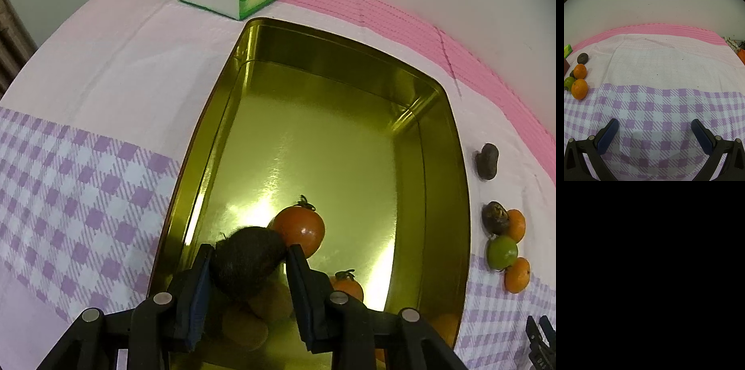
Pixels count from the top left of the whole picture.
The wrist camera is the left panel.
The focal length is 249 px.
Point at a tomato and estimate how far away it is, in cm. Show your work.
Position in the image: (300, 231)
Opposite edges: (283, 209), (320, 245)
Apparent size = sqrt((320 - 283)**2 + (245 - 209)**2) = 52 px
Real size ~ 3.0 cm
Depth = focal length * real size / apparent size = 249 * 3.0 / 52 = 14.4 cm
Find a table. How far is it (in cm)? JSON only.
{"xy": [64, 140], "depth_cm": 16.0}
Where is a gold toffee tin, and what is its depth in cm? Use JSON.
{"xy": [434, 172], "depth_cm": 16.0}
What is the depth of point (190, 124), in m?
0.172
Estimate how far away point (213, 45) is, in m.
0.202
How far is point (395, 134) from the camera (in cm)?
18.2
